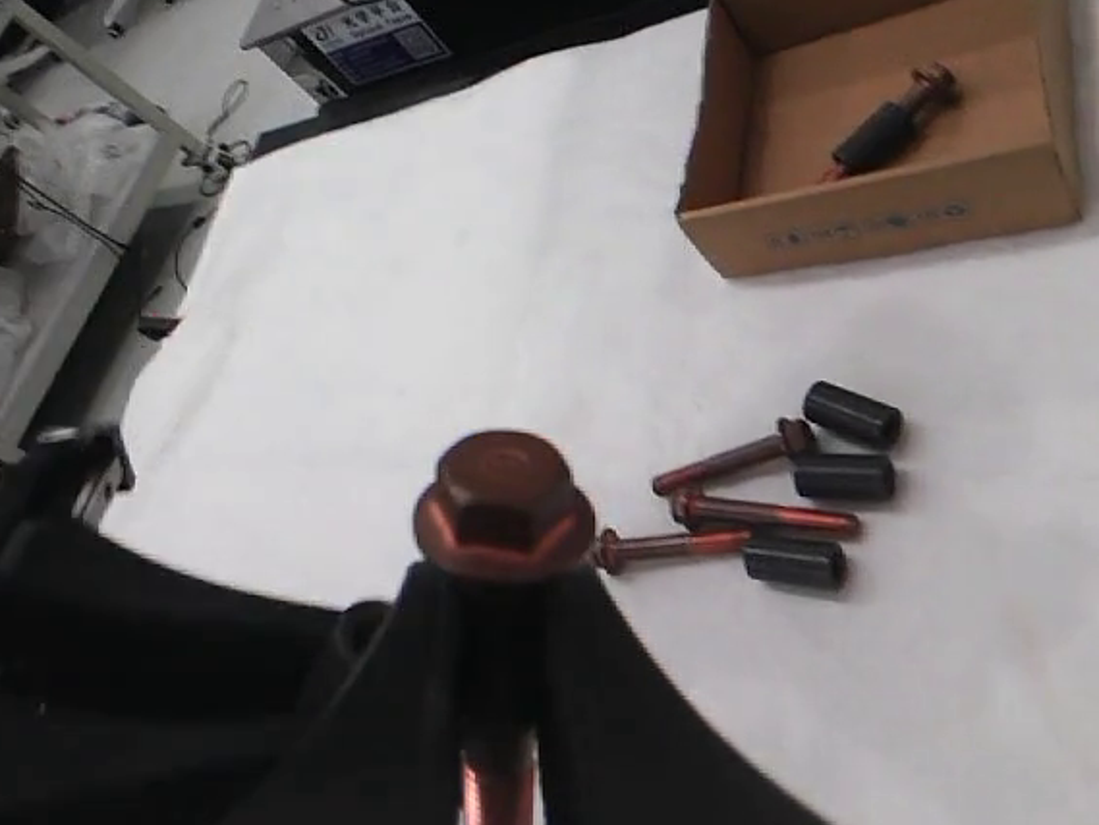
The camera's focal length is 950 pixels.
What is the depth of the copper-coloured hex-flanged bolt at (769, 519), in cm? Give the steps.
Actual size ~ 7.3 cm
Opposite edges: (670, 506), (858, 531)
Size in the image = sqrt((858 - 670)**2 + (531 - 506)**2) = 190 px
Depth = focal length * actual size / size in the image = 950 * 7.3 / 190 = 36.5 cm
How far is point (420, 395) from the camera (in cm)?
55.0
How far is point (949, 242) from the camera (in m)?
0.395
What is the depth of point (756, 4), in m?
0.489
